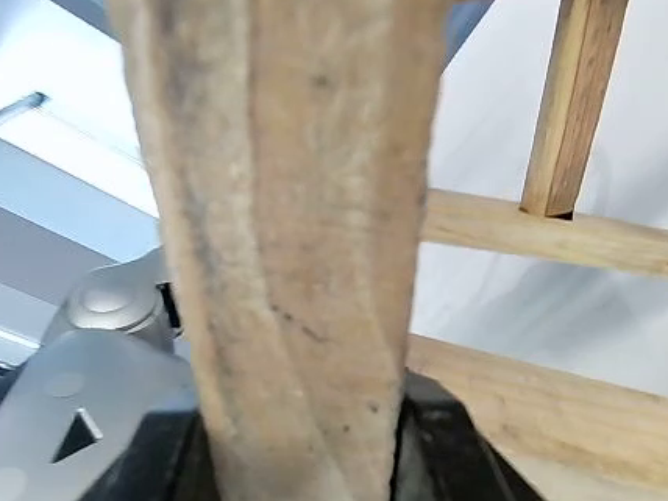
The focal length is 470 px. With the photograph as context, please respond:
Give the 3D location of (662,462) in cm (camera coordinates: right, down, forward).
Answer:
(6.6, 4.2, 9.1)

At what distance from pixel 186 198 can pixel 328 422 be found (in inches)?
1.49

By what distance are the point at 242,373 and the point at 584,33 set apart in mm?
172

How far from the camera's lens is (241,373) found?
0.07 m

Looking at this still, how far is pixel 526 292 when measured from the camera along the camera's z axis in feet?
0.88

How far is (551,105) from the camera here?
190 mm

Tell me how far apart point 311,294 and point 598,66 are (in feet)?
0.54

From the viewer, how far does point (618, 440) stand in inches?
3.71

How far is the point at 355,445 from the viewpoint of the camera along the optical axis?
0.07 m

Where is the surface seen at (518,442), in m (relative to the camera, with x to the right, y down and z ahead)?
(0.037, 0.038, 0.090)

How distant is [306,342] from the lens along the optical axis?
0.216 ft

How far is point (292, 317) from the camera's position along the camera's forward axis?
0.07 meters

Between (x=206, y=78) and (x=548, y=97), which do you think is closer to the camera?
(x=206, y=78)

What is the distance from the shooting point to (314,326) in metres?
0.07

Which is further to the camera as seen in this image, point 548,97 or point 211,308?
point 548,97

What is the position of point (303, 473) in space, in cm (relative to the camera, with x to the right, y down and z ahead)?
(-0.5, 3.6, 7.2)

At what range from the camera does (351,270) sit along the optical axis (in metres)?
0.06

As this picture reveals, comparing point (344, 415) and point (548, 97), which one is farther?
point (548, 97)

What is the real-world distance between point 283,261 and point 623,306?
0.668 feet

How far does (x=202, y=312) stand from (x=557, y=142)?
0.17 metres
